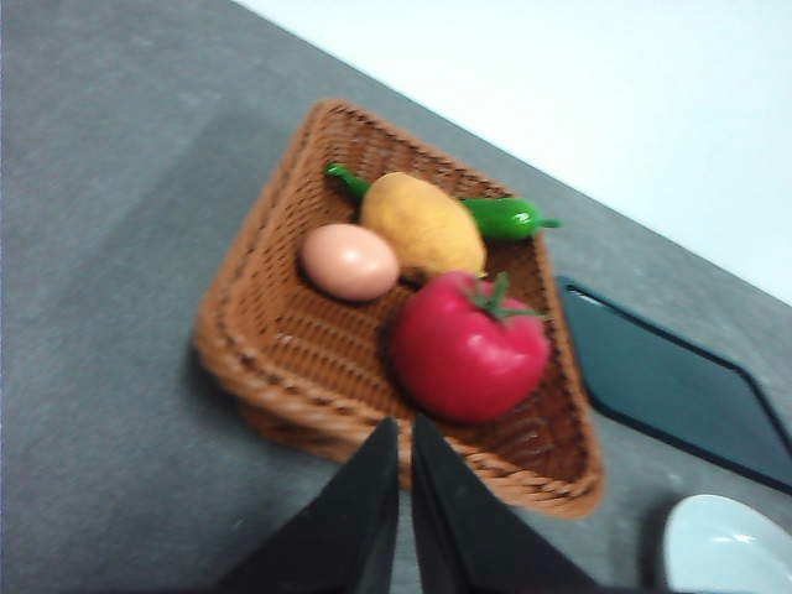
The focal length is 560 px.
**Question:** Between the claim that the tomato seen at 470,349 is further left than the pale egg seen at 350,260 and the claim that the pale egg seen at 350,260 is further left than the tomato seen at 470,349, which is mistaken, the first claim or the second claim?
Options: the second claim | the first claim
**Answer:** the first claim

**Question:** When the green pepper seen at 501,217 is spotted after the pale egg seen at 350,260 during a straight side-to-side glance across the photo, toward which side, left or right, is the glance moving?
Options: left | right
**Answer:** right

**Question:** Stitching this image onto the right end of a panorama, would the basket seen at 261,335 sit nearer the stitch line than the far edge?
Options: yes | no
**Answer:** yes

**Question:** With a gradient filter shading the lower part of the frame, which of the orange-yellow fruit seen at 422,224 or the tomato seen at 470,349 receives heavier shading?
Options: the orange-yellow fruit | the tomato
**Answer:** the tomato

**Question:** Would a student be correct in claiming the camera is closer to the tomato seen at 470,349 than to the green pepper seen at 501,217?
Options: yes | no
**Answer:** yes

